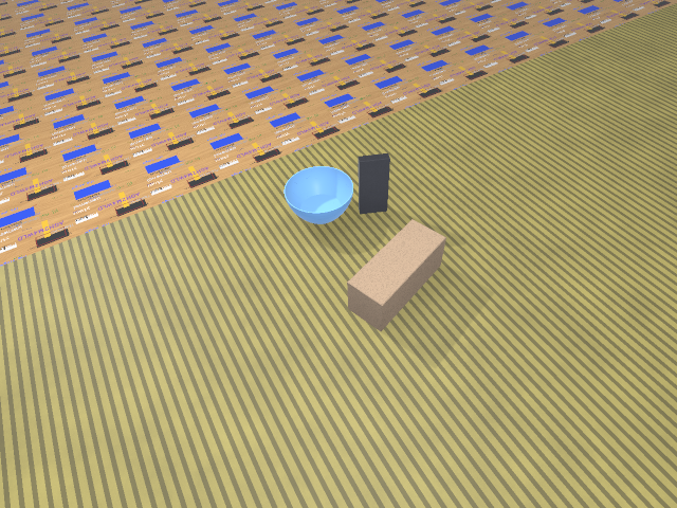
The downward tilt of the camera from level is 50 deg.
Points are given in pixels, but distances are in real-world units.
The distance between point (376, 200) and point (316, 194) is 8.4 centimeters.
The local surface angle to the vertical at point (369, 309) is 0 deg.
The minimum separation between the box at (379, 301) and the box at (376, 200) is 6.7 centimeters.
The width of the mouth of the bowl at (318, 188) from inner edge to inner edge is 8.4 centimeters.
